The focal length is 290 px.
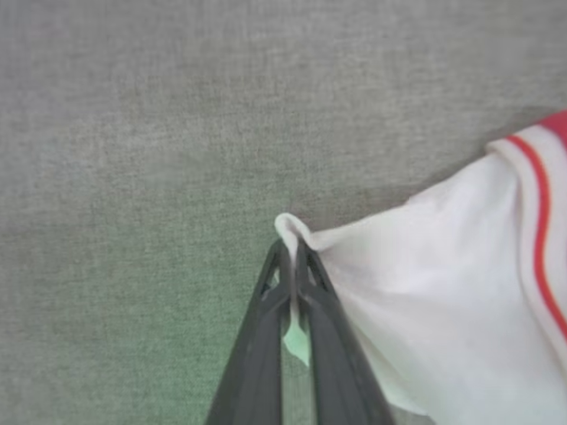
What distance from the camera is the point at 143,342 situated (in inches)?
4.55

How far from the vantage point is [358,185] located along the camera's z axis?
0.116 m

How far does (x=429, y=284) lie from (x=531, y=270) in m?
0.041

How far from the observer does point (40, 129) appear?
11.6 cm

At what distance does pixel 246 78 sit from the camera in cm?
11.6

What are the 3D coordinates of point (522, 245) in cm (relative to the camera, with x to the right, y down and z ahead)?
(9.2, 1.3, 10.6)

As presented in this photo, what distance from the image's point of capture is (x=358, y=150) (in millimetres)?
116

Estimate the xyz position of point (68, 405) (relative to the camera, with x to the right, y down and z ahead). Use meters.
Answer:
(-0.087, 0.078, 0.116)

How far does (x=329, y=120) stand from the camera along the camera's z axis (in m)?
0.116

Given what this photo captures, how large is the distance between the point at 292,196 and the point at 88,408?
0.385 feet

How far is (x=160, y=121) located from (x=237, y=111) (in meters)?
0.031

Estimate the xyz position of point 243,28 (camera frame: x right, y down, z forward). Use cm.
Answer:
(-1.6, -7.5, 11.5)

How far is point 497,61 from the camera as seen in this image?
4.57 inches

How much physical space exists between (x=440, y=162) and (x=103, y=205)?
0.451 feet

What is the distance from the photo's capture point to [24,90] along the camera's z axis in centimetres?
11.6

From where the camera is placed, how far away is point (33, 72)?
116 mm

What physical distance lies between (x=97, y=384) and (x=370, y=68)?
0.553ft

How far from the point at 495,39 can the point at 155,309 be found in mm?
182
